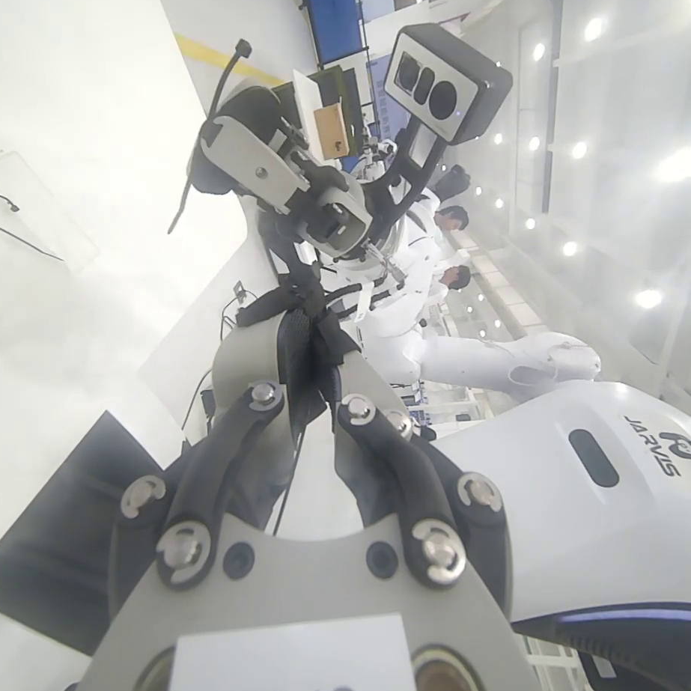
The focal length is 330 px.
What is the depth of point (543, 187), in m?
5.098
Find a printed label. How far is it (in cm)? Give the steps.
Pixel: (287, 666)
Endpoints: (171, 667), (411, 667)
Size in the image = 411 - 171 = 240 px
Physical size ~ 3.4 cm
Distance from the camera = focal length * physical size / size in the image = 330 * 3.4 / 240 = 4.7 cm
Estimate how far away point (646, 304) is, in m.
3.937
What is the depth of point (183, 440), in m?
0.888
